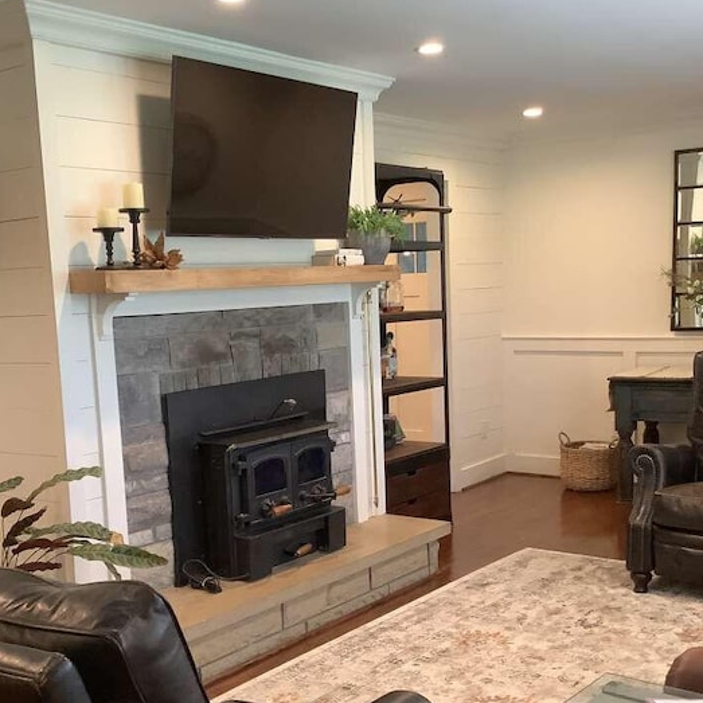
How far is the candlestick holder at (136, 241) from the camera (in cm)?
357.2
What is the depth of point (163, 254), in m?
3.615
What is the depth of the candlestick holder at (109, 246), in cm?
353.5
